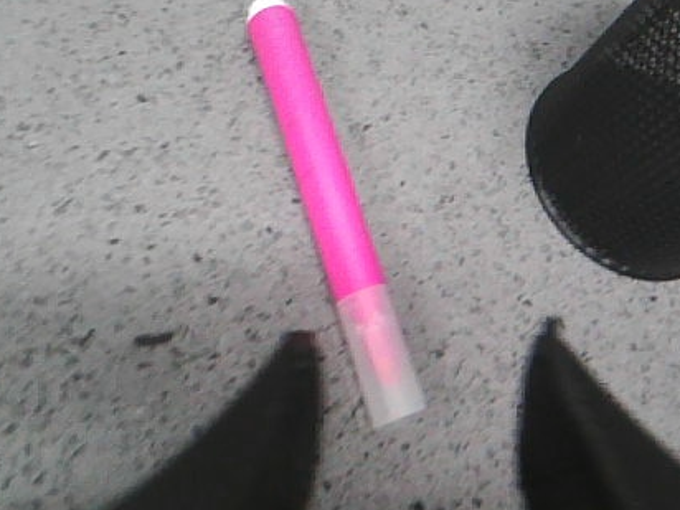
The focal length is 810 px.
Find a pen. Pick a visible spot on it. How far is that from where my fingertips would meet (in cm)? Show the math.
Where the fingertips would meet: at (425, 391), depth: about 11.6 cm
Pen: at (322, 200), depth: about 23.1 cm
Ahead = object depth - fingertip depth = 23.1 - 11.6 = 11.5 cm
Right of the fingertips: about -3.0 cm
Down from the fingertips: about -2.2 cm
Straight-line distance = sqrt(ahead^2 + right^2 + down^2) = sqrt(11.5^2 + (-3.0)^2 + (-2.2)^2) = 12.1 cm
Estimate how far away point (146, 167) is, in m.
0.23
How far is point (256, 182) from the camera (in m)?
0.24
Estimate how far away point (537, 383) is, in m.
0.12
